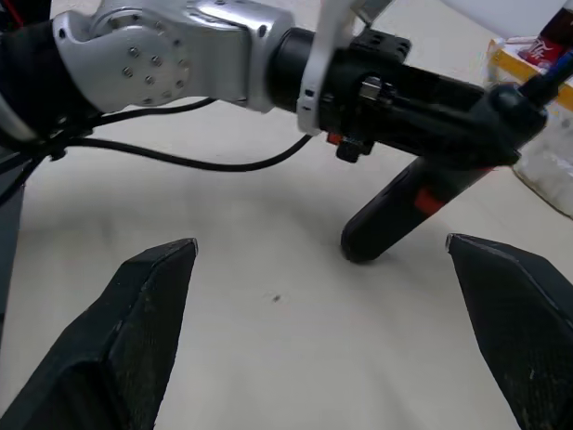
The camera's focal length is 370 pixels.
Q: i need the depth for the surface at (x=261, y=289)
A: 25.6 centimetres.
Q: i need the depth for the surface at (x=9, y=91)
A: 20.2 centimetres.
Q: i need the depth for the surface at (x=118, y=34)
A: 19.1 centimetres.
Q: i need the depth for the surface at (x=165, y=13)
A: 19.3 centimetres.
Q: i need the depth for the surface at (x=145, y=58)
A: 20.0 centimetres.
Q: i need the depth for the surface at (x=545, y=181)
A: 36.3 centimetres.
